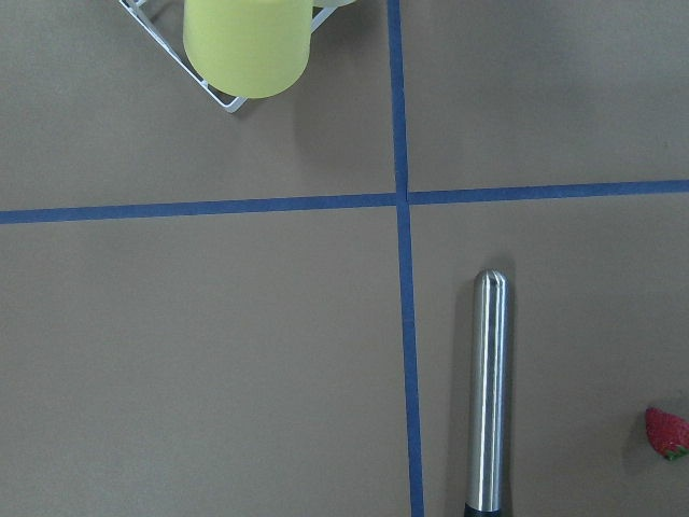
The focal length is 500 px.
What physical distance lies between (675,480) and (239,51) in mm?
435

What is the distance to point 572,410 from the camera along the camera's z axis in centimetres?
38.3

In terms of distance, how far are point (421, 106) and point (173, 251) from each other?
0.22 m

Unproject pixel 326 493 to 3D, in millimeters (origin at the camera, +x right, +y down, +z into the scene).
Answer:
(-14, 178, 384)

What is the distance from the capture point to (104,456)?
384mm

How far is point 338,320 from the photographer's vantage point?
1.261ft

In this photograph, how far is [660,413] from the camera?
37.5 centimetres

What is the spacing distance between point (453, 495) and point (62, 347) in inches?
12.64

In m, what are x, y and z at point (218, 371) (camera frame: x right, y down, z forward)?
(-0.097, 0.084, 0.384)

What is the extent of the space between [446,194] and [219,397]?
234 mm

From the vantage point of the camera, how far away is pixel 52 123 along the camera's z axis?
386mm

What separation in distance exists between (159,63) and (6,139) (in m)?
0.13

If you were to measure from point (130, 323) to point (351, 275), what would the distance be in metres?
0.17

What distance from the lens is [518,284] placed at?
0.38 m

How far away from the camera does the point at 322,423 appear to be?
38.4 centimetres

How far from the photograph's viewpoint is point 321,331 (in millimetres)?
384

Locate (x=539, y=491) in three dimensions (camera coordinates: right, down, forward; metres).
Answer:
(0.149, 0.177, 0.383)

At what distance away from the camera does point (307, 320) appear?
384mm
